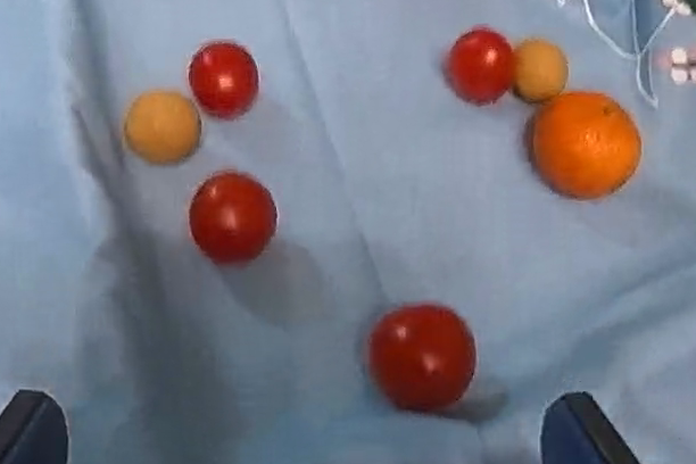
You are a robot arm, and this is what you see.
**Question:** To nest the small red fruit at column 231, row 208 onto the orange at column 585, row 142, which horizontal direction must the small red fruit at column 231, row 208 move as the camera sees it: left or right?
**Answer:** Right.

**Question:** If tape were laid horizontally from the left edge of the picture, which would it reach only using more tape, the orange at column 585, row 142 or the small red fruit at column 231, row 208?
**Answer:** The orange.

